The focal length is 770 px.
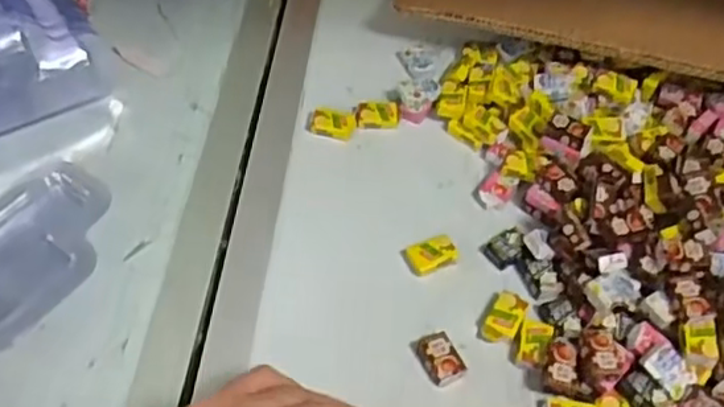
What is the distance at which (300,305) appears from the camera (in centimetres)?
42.0

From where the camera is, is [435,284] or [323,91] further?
[323,91]

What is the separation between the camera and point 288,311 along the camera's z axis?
1.367 feet

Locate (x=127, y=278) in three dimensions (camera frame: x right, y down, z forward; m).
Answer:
(-0.130, 0.042, 0.426)

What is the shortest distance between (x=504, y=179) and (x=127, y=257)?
22.9cm

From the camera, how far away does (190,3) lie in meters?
0.583

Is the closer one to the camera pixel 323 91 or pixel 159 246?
pixel 159 246

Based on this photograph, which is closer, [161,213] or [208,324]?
[208,324]

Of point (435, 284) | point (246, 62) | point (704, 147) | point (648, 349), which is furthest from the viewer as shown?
point (246, 62)

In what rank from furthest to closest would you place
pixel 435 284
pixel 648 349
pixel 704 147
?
pixel 704 147
pixel 435 284
pixel 648 349

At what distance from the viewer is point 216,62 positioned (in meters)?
0.538

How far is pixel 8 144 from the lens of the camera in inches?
18.90

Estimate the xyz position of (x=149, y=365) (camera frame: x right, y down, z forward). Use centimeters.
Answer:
(-11.0, 8.4, 39.7)

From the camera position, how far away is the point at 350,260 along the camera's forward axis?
0.440 m

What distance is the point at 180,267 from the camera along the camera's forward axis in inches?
17.08

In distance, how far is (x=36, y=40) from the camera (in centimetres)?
45.5

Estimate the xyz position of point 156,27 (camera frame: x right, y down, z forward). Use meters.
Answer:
(-0.151, -0.129, 0.562)

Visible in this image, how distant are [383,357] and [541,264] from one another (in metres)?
0.106

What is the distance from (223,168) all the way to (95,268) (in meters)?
0.100

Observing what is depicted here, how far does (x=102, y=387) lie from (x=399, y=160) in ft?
0.718

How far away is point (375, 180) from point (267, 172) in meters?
0.067

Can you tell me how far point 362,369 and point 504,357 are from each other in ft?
0.248

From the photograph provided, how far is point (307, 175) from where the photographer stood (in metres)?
0.474
